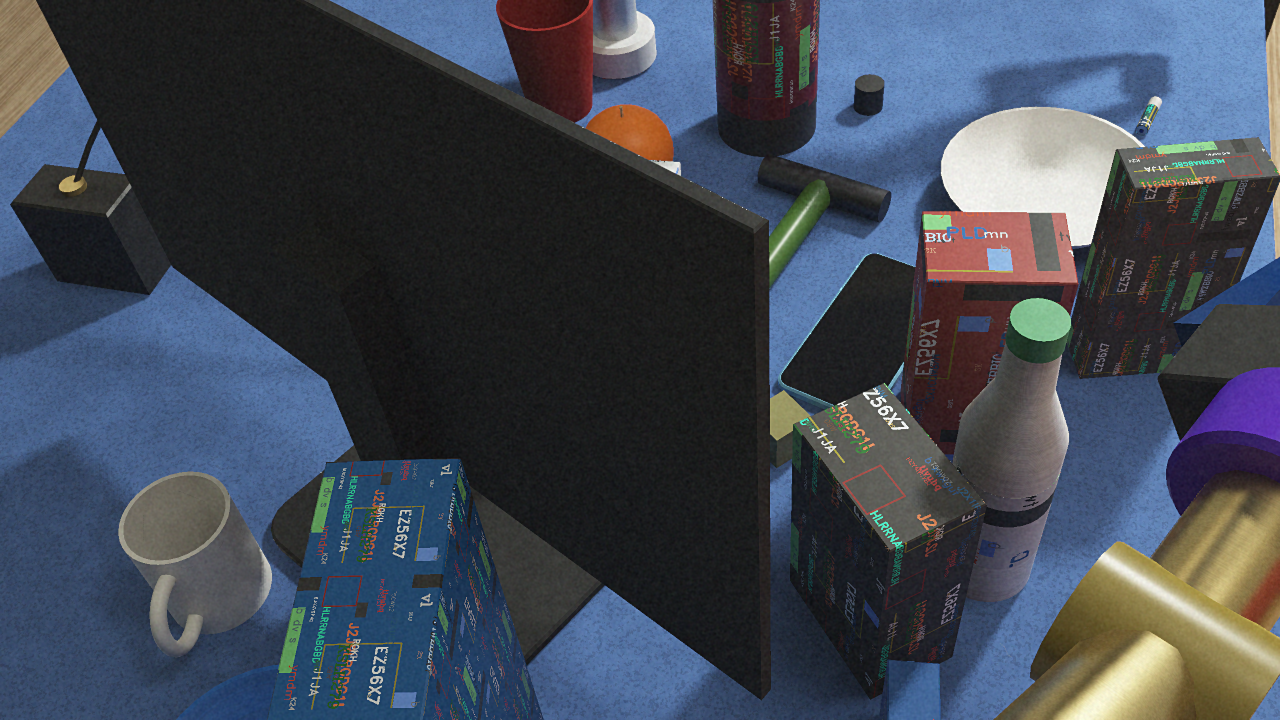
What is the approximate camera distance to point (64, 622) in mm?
830

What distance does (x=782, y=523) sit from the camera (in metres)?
0.836

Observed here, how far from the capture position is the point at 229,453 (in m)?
0.915

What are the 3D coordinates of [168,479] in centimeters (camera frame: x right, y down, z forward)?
(-30.2, 7.7, 79.4)

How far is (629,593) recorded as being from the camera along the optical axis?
678mm

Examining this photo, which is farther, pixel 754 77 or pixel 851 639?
pixel 754 77

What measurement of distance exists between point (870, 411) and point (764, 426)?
22.1 cm

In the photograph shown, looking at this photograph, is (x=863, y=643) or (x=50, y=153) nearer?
(x=863, y=643)

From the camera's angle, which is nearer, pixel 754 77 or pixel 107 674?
pixel 107 674

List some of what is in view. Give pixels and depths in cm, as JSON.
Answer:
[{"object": "monitor", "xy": [468, 296], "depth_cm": 57.7}, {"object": "box", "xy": [975, 304], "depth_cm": 74.1}]

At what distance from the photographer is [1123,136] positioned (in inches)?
40.06

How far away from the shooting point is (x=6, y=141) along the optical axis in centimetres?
119.3

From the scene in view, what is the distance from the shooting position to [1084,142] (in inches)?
40.85

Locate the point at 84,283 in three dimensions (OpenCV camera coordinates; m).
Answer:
(-0.469, -0.065, 1.044)

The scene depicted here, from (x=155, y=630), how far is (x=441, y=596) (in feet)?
1.156

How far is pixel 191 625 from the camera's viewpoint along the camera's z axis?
79.2cm

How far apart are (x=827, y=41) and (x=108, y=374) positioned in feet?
2.337

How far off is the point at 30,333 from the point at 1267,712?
943mm
